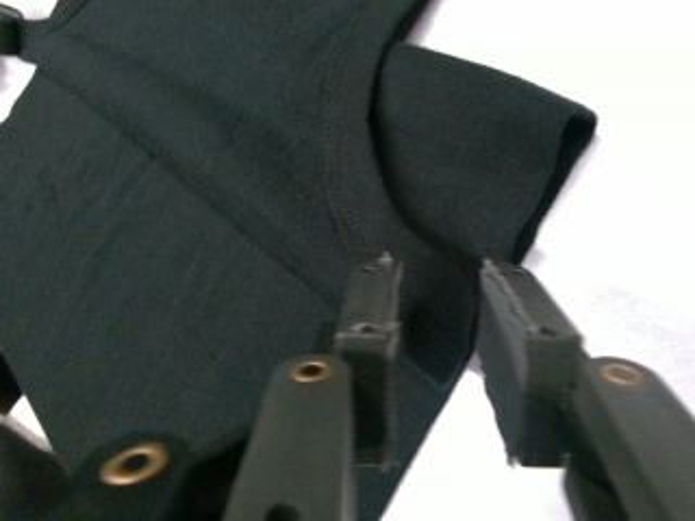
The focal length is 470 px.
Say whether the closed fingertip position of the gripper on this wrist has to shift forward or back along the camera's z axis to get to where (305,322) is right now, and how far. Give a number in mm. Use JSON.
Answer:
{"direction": "forward", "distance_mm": 35}

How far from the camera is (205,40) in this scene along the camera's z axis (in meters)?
0.221

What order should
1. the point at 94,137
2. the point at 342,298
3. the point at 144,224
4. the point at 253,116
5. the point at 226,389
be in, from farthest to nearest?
the point at 94,137 → the point at 144,224 → the point at 253,116 → the point at 226,389 → the point at 342,298

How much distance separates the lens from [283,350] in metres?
0.148

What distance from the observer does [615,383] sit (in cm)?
6.0

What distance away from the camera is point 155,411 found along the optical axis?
17.9 cm

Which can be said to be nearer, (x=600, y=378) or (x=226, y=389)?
(x=600, y=378)

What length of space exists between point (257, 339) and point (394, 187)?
0.071 m

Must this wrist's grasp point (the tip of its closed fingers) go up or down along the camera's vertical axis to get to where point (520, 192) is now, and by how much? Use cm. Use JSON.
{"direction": "up", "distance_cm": 2.3}

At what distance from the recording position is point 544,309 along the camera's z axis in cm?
7.3

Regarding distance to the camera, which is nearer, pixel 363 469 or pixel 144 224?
pixel 363 469

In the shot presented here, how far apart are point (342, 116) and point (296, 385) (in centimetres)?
11.0

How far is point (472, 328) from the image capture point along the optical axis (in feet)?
0.334

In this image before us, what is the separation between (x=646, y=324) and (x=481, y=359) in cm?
3.9

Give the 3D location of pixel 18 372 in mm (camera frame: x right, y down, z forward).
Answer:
(-159, 55, 244)

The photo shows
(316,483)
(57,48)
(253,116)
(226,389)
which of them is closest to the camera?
(316,483)

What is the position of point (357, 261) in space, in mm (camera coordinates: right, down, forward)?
(3, 0, 132)

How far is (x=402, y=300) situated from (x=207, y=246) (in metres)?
0.100

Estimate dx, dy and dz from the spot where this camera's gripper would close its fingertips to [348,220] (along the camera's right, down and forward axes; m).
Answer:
(-0.019, -0.018, 0.026)

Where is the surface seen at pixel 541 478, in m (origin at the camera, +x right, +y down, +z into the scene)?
(0.044, 0.050, 0.104)

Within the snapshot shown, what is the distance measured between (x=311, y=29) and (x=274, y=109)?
3.5 centimetres

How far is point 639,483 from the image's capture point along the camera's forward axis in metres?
0.046

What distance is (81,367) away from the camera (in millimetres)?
215

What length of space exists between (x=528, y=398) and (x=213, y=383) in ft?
0.410

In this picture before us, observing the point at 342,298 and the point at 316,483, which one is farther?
the point at 342,298

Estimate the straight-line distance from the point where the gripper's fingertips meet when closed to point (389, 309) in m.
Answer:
0.035

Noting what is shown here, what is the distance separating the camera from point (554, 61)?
132 millimetres
